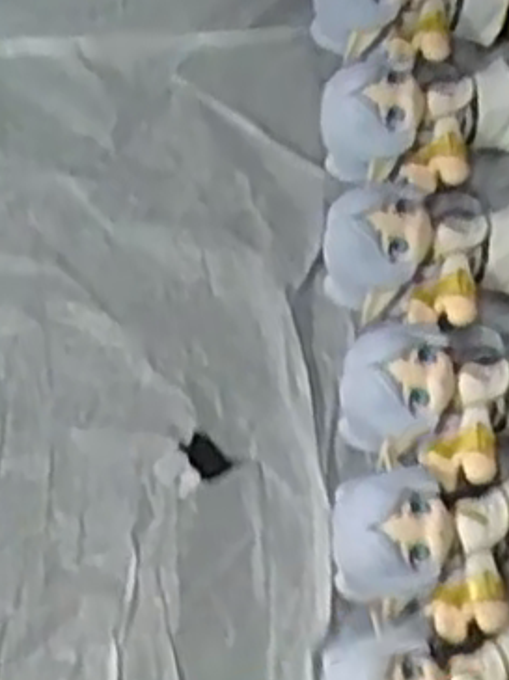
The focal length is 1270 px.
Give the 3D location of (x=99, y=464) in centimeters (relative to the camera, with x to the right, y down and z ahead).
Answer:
(-3.7, 2.9, 30.1)

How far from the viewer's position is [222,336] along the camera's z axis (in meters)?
0.317

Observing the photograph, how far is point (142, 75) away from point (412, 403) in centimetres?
12.0

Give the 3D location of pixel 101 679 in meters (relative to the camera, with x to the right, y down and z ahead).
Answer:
(-0.034, 0.074, 0.281)

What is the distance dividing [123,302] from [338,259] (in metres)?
0.055

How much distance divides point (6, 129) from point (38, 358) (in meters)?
0.064

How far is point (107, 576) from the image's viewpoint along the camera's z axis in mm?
290

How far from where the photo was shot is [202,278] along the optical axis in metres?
0.320

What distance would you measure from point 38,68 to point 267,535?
5.48 inches

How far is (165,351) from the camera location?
1.028 feet

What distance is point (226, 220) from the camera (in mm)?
329

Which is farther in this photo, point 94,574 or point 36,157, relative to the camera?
point 36,157

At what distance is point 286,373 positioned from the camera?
12.11 inches

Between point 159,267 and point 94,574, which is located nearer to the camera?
point 94,574

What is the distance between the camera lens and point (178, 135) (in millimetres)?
332

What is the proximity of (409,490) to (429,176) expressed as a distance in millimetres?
83

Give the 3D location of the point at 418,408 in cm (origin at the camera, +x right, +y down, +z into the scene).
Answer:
(3.7, 1.5, 28.5)

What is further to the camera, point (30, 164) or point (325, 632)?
point (30, 164)

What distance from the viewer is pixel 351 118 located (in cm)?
31.0

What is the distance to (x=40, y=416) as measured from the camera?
30.6cm

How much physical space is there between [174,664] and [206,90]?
15.1 centimetres
